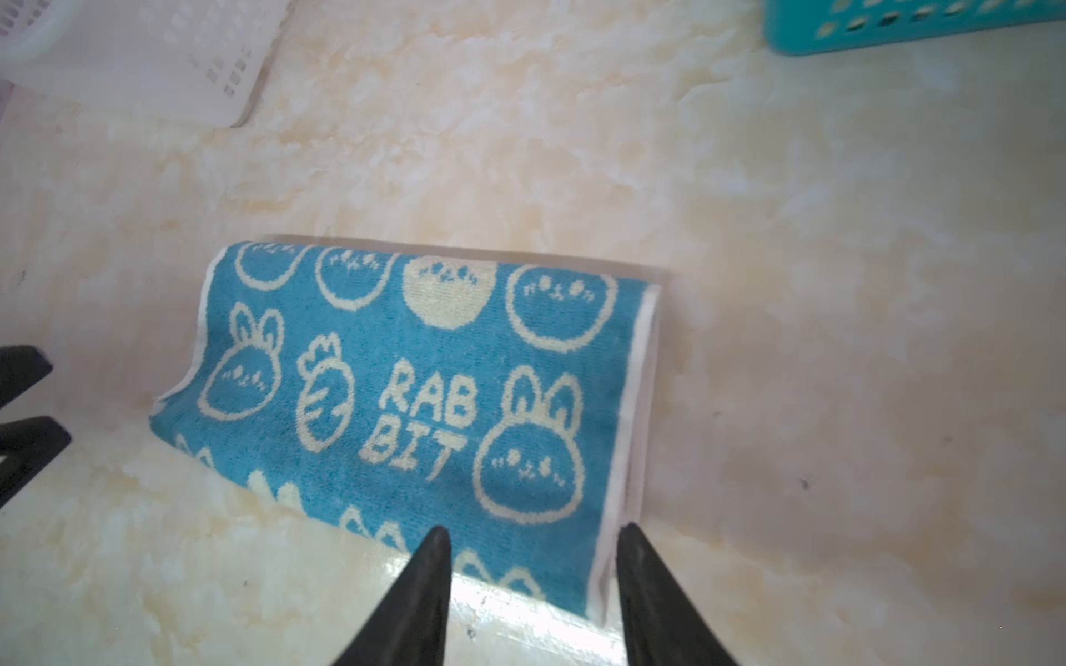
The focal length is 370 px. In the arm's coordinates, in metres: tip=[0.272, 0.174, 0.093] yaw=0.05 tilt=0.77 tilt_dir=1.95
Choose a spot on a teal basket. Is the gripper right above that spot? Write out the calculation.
Teal basket: pixel (808, 26)
Going straight down, the gripper lands at: (573, 504)
Offset right in the image ~ 0.109 m
Offset up in the image ~ 0.181 m
Image right, in the arm's axes = (cos(yaw), sin(yaw)) = (cos(0.05), sin(0.05)) = (0.999, 0.050)
Image up, in the arm's axes = (-sin(yaw), cos(yaw)) = (-0.050, 0.999)
Move = offset right * image right + offset up * image up = 0.109 * (0.999, 0.050) + 0.181 * (-0.050, 0.999) = (0.100, 0.186) m
Target = tip + move = (0.272, 0.174) + (0.100, 0.186) = (0.372, 0.360) m
Length of the move = sqrt(0.100**2 + 0.186**2) = 0.211 m
Lined up (within 0.02 m)? 0.211 >= 0.02, so no
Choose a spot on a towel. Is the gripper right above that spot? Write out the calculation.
Towel: pixel (408, 394)
Going straight down, the gripper lands at: (573, 504)
Offset right in the image ~ -0.084 m
Offset up in the image ~ 0.046 m
Image right, in the arm's axes = (cos(yaw), sin(yaw)) = (cos(0.05), sin(0.05)) = (0.999, 0.050)
Image up, in the arm's axes = (-sin(yaw), cos(yaw)) = (-0.050, 0.999)
Move = offset right * image right + offset up * image up = -0.084 * (0.999, 0.050) + 0.046 * (-0.050, 0.999) = (-0.086, 0.042) m
Target = tip + move = (0.272, 0.174) + (-0.086, 0.042) = (0.186, 0.216) m
Length of the move = sqrt((-0.086)**2 + 0.042**2) = 0.096 m
Lined up (within 0.02 m)? 0.096 >= 0.02, so no
